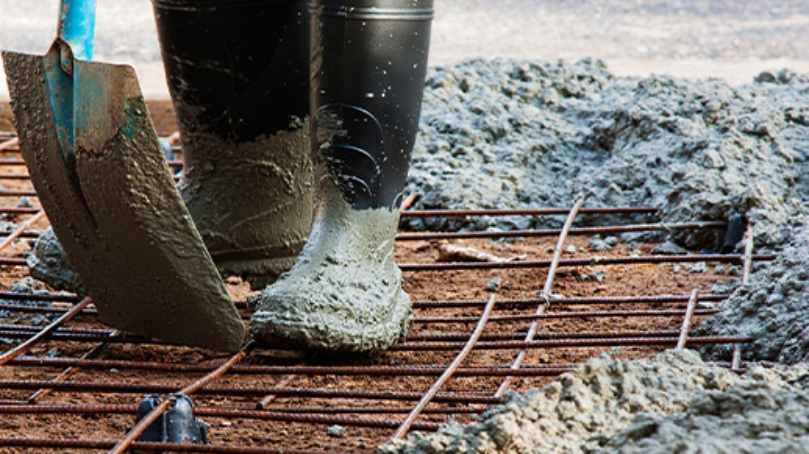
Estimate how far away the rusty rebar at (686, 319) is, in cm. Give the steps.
Endpoints: (694, 288), (679, 350)
Actual span ≈ 7.1 cm
Span in the image = √((694 − 679)² + (350 − 288)²) = 64 px
Focal length ≈ 3920 px
Distance from the camera = focal length × actual span / span in the image = 3920 × 7.1 / 64 = 434.9 cm
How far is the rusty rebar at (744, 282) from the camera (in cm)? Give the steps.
Endpoints: (751, 226), (735, 370)
Actual span ≈ 17.2 cm
Span in the image = √((751 − 735)² + (370 − 226)²) = 145 px
Distance from the camera = focal length × actual span / span in the image = 3920 × 17.2 / 145 = 465.0 cm
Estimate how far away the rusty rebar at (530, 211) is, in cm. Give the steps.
Endpoints: (402, 214), (658, 209)
Actual span ≈ 32.3 cm
Span in the image = √((658 − 402)² + (214 − 209)²) = 256 px
Distance from the camera = focal length × actual span / span in the image = 3920 × 32.3 / 256 = 494.6 cm
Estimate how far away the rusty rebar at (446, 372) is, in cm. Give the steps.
Endpoints: (497, 295), (396, 439)
Actual span ≈ 19.0 cm
Span in the image = √((497 − 396)² + (439 − 295)²) = 176 px
Distance from the camera = focal length × actual span / span in the image = 3920 × 19.0 / 176 = 423.2 cm
